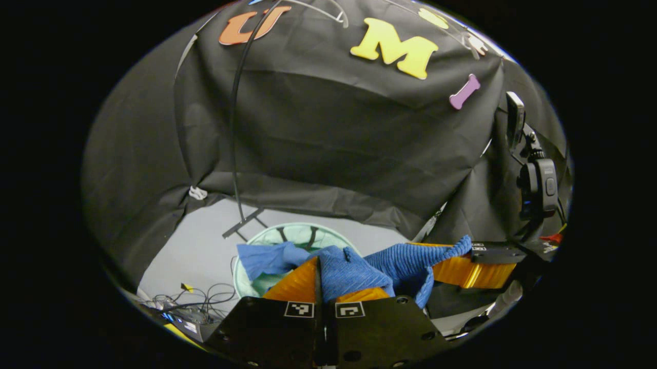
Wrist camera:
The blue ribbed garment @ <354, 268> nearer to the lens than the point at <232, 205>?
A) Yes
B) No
A
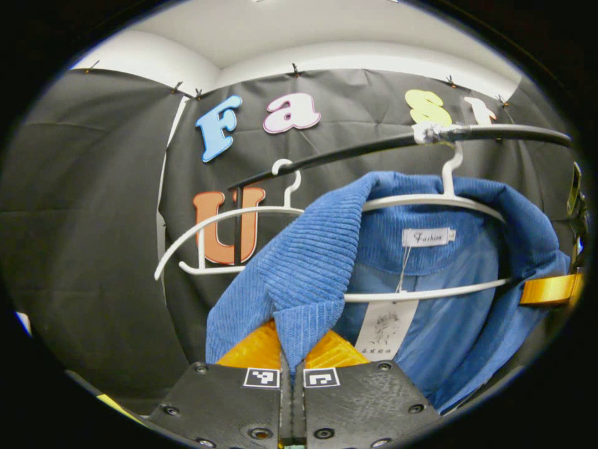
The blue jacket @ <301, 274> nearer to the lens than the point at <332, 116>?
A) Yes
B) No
A
